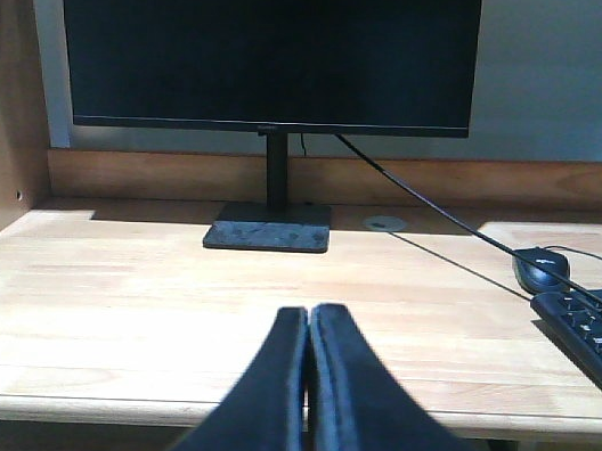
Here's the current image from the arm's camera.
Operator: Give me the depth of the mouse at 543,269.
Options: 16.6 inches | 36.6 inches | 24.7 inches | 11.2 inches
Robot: 24.7 inches
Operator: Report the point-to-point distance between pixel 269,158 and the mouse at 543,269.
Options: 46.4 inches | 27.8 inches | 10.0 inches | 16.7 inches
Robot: 16.7 inches
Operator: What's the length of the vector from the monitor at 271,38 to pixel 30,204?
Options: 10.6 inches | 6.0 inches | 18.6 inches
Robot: 18.6 inches
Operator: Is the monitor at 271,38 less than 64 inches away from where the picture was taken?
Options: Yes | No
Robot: Yes
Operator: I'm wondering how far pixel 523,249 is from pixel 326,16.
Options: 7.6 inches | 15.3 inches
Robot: 15.3 inches
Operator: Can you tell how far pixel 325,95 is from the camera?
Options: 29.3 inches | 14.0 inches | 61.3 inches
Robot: 29.3 inches
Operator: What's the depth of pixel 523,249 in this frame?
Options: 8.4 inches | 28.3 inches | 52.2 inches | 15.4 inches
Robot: 28.3 inches
